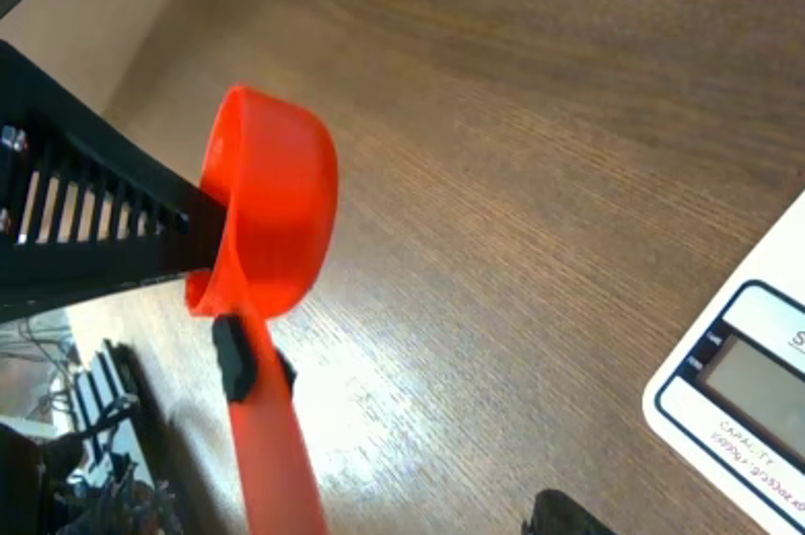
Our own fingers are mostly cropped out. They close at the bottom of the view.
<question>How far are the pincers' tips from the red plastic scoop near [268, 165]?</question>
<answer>Around 88 millimetres, I'd say.</answer>
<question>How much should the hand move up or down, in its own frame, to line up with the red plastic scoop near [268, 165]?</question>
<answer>Go 30 millimetres up.</answer>
